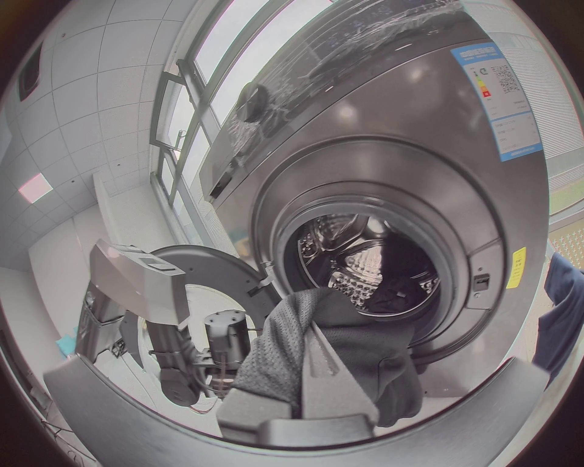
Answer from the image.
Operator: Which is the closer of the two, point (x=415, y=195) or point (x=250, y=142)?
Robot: point (x=415, y=195)
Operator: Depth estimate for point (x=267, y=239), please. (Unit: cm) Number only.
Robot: 31.9
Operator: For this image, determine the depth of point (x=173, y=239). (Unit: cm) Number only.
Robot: 299.9
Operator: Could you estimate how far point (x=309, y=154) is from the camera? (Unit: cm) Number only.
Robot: 18.2
